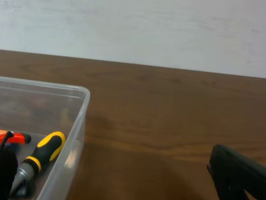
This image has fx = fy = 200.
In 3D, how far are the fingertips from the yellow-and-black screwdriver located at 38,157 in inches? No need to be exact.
8 inches

